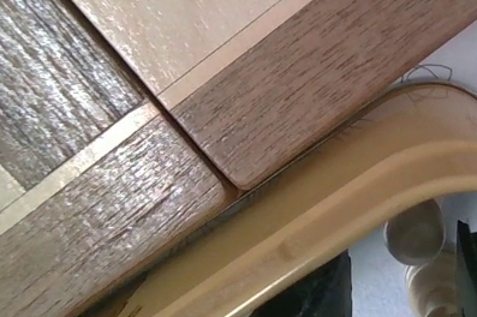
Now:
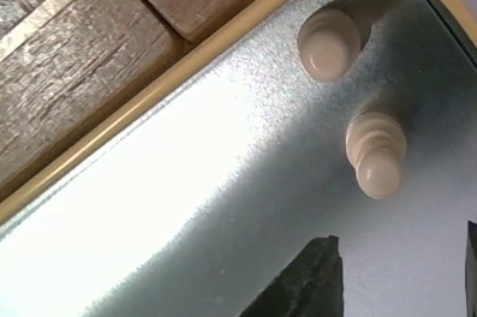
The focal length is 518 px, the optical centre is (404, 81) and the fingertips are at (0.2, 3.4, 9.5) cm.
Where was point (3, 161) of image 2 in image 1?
[30, 315]
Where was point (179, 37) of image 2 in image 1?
[233, 188]
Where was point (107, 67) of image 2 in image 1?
[151, 219]
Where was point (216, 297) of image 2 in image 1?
out of view
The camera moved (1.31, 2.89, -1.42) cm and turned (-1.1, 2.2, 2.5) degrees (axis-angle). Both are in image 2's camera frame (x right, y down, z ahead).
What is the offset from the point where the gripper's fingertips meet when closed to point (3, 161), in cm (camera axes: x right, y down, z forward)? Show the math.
Same point in image 1: (30, 315)
Lens distortion: small
With the camera's turn undone = (30, 315) rotated by (1.1, -2.2, -2.5) degrees = (13, 326)
Shift in y = 326 - 161 = 165 px
Pixels from centre = 326 - 81 = 245 px
Depth = (focal length * move down - pixels from centre * move ahead) / shift = (518 * 2.89 - 245 * (-1.42)) / 165 = (1497.02 - (-347.9)) / 165 = 1844.92 / 165 = 11.2 cm
Right of the camera = (x - centre x) * depth / focal length = (3 - 404) * 11.2 / 518 = -8.7 cm
Down from the camera = (y - centre y) * depth / focal length = (161 - 81) * 11.2 / 518 = 1.7 cm
Offset = (right, down, depth) - fingertips = (-8.7, 1.7, 11.2) - (0.2, 3.4, 9.5) = (-8.9, -1.7, 1.7) cm
If I closed now, would that point be between the fingertips? no
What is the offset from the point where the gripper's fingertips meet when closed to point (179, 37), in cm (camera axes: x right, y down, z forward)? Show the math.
Same point in image 1: (233, 188)
Lens distortion: small
With the camera's turn undone = (233, 188) rotated by (1.1, -2.2, -2.5) degrees = (216, 187)
Shift in y = 187 - 37 = 150 px
Pixels from centre = 187 - 81 = 106 px
Depth = (focal length * move down - pixels from centre * move ahead) / shift = (518 * 2.89 - 106 * (-1.42)) / 150 = (1497.02 - (-150.52)) / 150 = 1647.54 / 150 = 11.0 cm
Right of the camera = (x - centre x) * depth / focal length = (179 - 404) * 11.0 / 518 = -4.8 cm
Down from the camera = (y - centre y) * depth / focal length = (37 - 81) * 11.0 / 518 = -0.9 cm
Offset = (right, down, depth) - fingertips = (-4.8, -0.9, 11.0) - (0.2, 3.4, 9.5) = (-5.0, -4.3, 1.5) cm
If I closed now, would that point be between the fingertips? no
